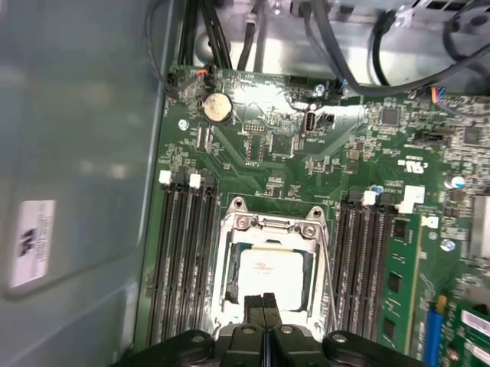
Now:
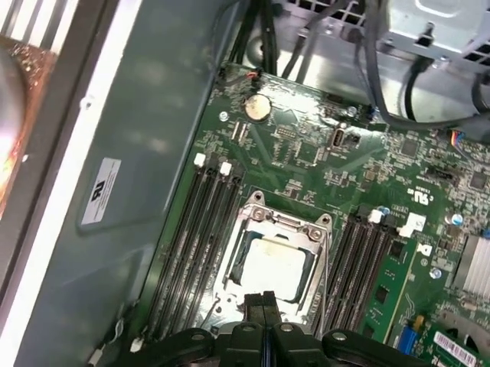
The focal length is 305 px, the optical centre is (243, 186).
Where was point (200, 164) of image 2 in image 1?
[167, 182]
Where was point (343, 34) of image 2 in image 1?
[292, 10]
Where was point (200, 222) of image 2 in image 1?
[182, 245]
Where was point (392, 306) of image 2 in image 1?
[408, 292]
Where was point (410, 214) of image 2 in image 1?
[406, 187]
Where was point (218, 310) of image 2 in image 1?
hidden
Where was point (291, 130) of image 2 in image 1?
[258, 124]
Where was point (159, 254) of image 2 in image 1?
[145, 288]
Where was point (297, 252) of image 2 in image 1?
[293, 255]
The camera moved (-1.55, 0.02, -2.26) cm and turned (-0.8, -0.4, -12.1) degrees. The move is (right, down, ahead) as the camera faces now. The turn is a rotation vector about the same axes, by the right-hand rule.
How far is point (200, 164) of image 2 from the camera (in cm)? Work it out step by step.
Match in image 1: (167, 182)
Lens distortion: small
With the camera's turn undone = (167, 182) rotated by (0.8, 0.4, 12.1) degrees = (172, 162)
Parallax in x = 172 - 200 = -28 px
Pixels from centre = 172 - 243 = -71 px
Depth = (focal length · move right - pixels from centre · move ahead) / parallax = (305 · (-1.55) - (-71) · (-2.26)) / (-28) = (-472.75 - 160.46) / (-28) = -633.21 / (-28) = 22.6 cm
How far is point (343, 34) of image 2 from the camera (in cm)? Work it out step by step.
Match in image 1: (292, 10)
Lens distortion: small
With the camera's turn undone = (292, 10) rotated by (0.8, 0.4, 12.1) degrees = (331, 19)
Parallax in y = 19 - 34 = -15 px
Pixels from centre = 19 - 186 = -167 px
Depth = (focal length · move down - pixels from centre · move ahead) / parallax = (305 · 0.02 - (-167) · (-2.26)) / (-15) = (6.1 - 377.42) / (-15) = -371.32 / (-15) = 24.8 cm
